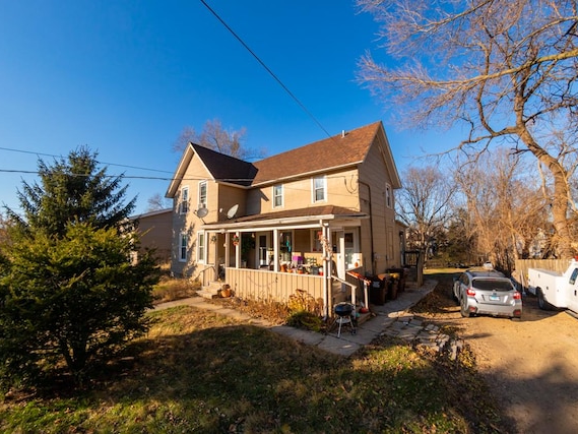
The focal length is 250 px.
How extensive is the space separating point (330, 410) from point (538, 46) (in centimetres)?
922

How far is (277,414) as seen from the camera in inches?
160

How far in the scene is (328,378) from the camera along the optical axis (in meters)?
4.95

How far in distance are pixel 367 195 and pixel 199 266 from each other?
34.3ft

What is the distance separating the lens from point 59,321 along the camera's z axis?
485 centimetres

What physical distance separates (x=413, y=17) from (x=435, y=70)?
1.70m

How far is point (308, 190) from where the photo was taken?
43.4 feet

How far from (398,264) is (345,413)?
14215 mm

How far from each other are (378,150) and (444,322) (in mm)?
9625

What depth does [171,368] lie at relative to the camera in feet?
18.4

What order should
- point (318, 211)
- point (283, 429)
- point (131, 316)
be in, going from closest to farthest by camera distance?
point (283, 429), point (131, 316), point (318, 211)

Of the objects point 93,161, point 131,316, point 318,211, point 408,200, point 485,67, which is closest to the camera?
point 131,316

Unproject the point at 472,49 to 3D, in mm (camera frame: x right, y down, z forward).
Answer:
(4988, -4539, 6730)

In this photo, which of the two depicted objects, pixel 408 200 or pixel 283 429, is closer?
pixel 283 429

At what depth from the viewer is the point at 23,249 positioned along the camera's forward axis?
5095 mm

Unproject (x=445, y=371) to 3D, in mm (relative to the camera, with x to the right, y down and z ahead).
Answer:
(3382, 3337, 5377)

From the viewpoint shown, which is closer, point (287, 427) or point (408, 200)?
point (287, 427)

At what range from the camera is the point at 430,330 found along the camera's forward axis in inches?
293

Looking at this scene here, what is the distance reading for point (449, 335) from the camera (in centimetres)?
712

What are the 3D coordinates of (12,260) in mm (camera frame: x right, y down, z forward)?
(-5427, 862, 5162)

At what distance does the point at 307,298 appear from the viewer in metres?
8.61

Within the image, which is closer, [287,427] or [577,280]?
[287,427]

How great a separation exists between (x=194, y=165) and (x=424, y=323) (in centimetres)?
1516
